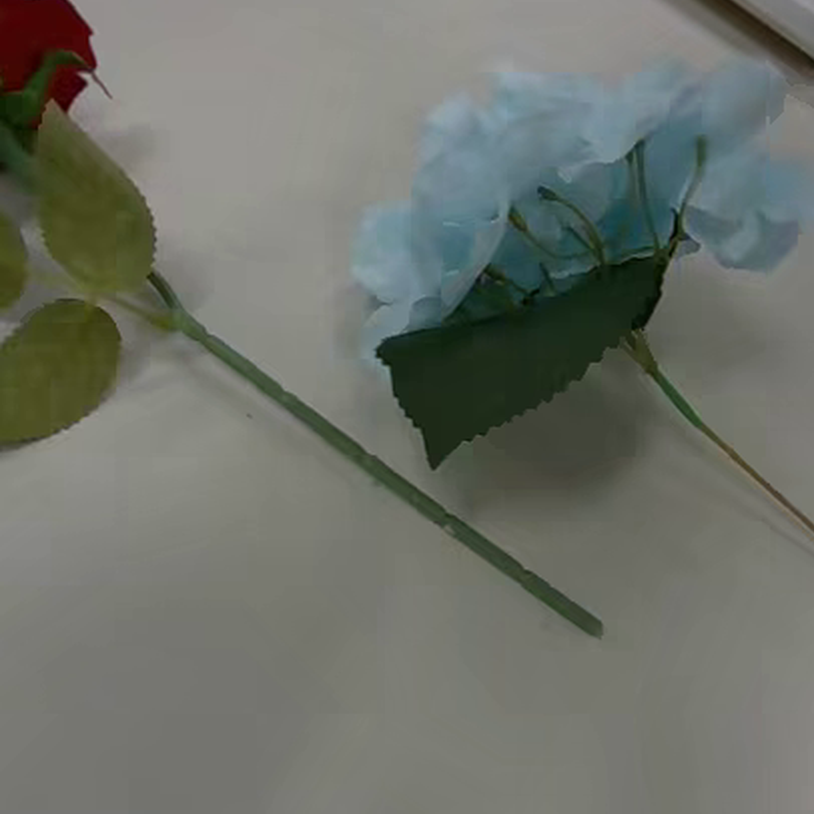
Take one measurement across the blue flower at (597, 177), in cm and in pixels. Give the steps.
Real size ≈ 14.5 cm
Edge pixels: (361, 227), (753, 145)
Apparent size = sqrt((753 - 361)^2 + (227 - 145)^2) = 400 px
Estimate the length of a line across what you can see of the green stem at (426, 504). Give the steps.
Real size ≈ 18.4 cm
Edge pixels: (160, 296), (593, 635)
Apparent size = sqrt((593 - 160)^2 + (635 - 296)^2) = 550 px
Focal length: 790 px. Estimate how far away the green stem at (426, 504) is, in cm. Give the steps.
Depth = focal length * real size / apparent size = 790 * 18.4 / 550 = 26.4 cm
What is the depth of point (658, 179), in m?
0.275
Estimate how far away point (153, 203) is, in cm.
28.6
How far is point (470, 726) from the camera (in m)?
0.231
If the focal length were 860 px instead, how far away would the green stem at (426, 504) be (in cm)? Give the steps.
Depth = focal length * real size / apparent size = 860 * 18.4 / 550 = 28.8 cm
